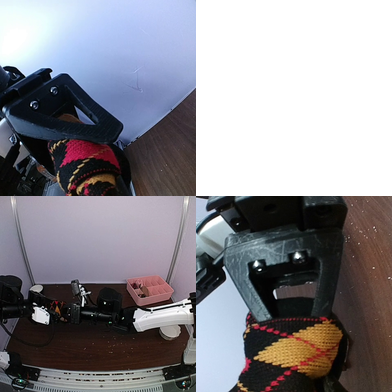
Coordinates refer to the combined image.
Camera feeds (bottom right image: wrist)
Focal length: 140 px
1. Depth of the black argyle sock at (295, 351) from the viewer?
approximately 6.0cm
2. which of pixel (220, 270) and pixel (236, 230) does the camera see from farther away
pixel (220, 270)
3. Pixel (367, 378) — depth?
approximately 31.9cm
